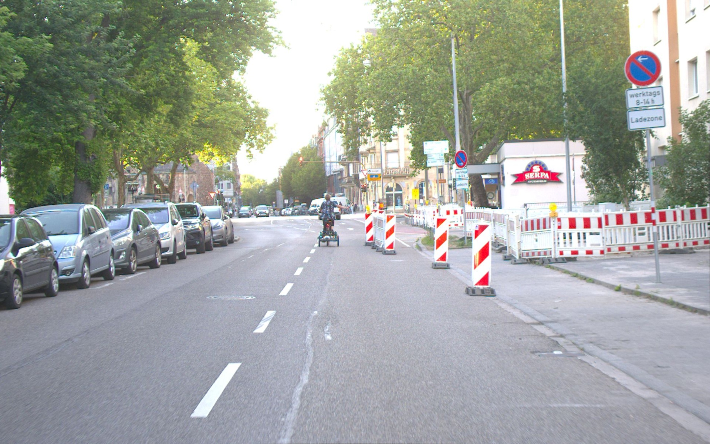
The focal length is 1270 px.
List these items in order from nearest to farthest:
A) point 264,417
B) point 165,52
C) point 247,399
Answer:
point 264,417
point 247,399
point 165,52

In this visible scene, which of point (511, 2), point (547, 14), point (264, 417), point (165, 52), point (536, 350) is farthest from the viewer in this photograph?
point (547, 14)

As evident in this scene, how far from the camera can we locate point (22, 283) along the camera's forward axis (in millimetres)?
19329

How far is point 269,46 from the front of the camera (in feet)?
148

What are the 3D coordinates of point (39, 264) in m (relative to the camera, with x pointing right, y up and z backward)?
(-4.97, -0.74, -20.14)

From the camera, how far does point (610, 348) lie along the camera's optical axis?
13.1 metres

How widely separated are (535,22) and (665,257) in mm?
47362

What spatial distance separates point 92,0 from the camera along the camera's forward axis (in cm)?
3505

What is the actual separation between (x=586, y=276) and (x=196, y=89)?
26.3 m

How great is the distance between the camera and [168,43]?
46.0 m

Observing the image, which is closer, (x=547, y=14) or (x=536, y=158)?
(x=536, y=158)

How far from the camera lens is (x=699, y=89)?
150ft

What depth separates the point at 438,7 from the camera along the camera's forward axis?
7284 centimetres

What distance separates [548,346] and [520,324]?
2.40m

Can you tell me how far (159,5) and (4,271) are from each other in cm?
2773

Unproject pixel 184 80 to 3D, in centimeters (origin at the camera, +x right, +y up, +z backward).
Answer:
(-626, 508, -4721)

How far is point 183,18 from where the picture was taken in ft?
150

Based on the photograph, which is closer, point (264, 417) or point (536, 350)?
point (264, 417)

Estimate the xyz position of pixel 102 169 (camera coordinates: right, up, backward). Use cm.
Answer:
(-940, 178, -4756)

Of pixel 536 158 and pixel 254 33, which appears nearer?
pixel 254 33

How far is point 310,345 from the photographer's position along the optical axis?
44.3ft

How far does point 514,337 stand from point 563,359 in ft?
6.45

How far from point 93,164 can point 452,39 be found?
34.8 metres
